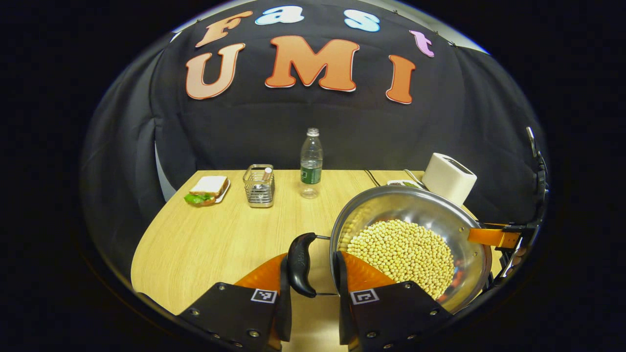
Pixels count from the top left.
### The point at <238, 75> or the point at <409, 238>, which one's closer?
Looks like the point at <409, 238>.

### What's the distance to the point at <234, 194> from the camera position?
Maybe 17.9 inches.

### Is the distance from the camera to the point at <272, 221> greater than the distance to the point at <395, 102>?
Nope.

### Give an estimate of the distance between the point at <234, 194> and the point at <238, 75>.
Roughly 20.5 inches.

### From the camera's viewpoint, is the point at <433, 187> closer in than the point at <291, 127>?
Yep.

